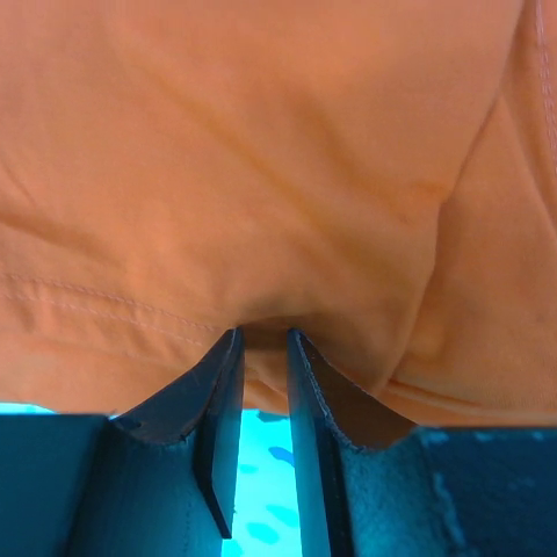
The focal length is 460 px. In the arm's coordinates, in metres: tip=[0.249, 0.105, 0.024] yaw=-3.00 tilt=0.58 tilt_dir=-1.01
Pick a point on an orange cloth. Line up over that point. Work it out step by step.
Orange cloth: at (128, 179)
Going straight down, the gripper lands at: (266, 335)
Offset right in the picture ~ -0.043 m
Offset up in the picture ~ 0.051 m
Picture right, in the arm's axes = (cos(yaw), sin(yaw)) = (cos(-3.00), sin(-3.00)) = (-0.990, -0.141)
Picture up, in the arm's axes = (-sin(yaw), cos(yaw)) = (0.141, -0.990)
Move = offset right * picture right + offset up * picture up = -0.043 * (-0.990, -0.141) + 0.051 * (0.141, -0.990) = (0.050, -0.044) m
Target = tip + move = (0.249, 0.105) + (0.050, -0.044) = (0.299, 0.061) m
Distance to move = sqrt(0.050**2 + (-0.044)**2) = 0.067 m
Lined up before moving (within 0.02 m)? 0.067 >= 0.02, so no
